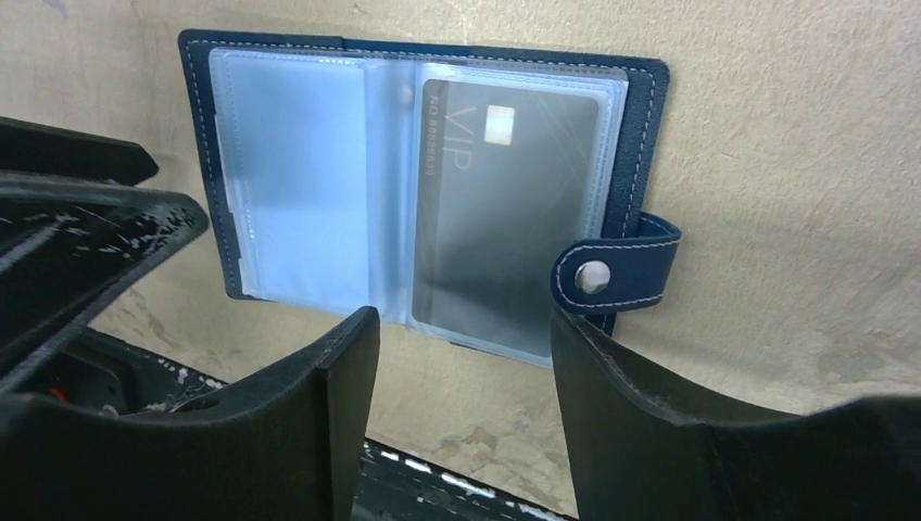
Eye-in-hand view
Sanity check: how long is the thin credit card really? Report lengths in mm. Format: JSON
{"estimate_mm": 86}
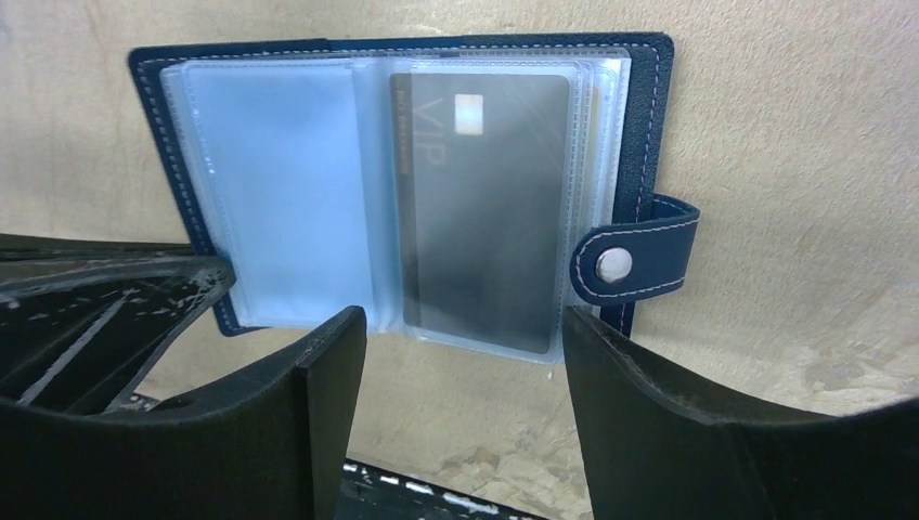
Sanity check: how long is the black card really? Report lengths in mm. Format: JSON
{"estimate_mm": 84}
